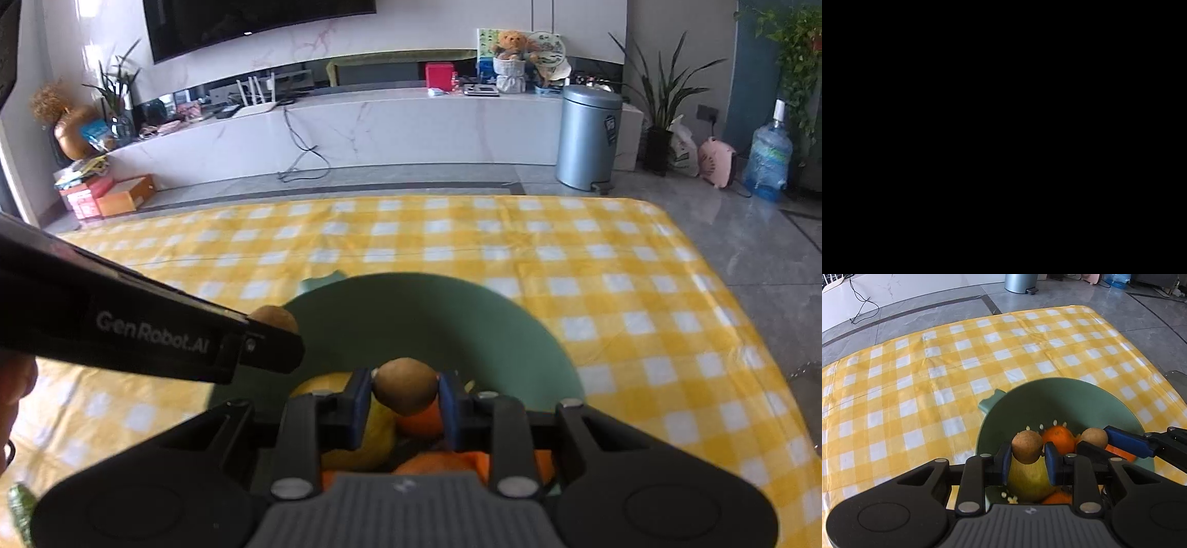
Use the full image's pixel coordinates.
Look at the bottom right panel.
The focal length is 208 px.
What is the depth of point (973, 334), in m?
0.411
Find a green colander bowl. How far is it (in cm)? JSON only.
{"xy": [1073, 395], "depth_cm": 27.1}
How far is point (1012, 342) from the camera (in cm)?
40.9
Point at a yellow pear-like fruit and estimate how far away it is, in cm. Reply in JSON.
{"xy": [1029, 478], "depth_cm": 19.7}
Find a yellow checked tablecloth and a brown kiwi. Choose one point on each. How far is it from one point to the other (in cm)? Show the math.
Yellow checked tablecloth: pixel (918, 378), depth ≈ 32.0 cm
Brown kiwi: pixel (1026, 447), depth ≈ 14.1 cm
Gap in the image plane ≈ 20.2 cm
Depth gap = 32.0 - 14.1 = 17.9 cm
Total distance = √(gap in the image plane² + depth gap²) = √(20.2² + 17.9²) = 27.0 cm
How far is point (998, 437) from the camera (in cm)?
22.3
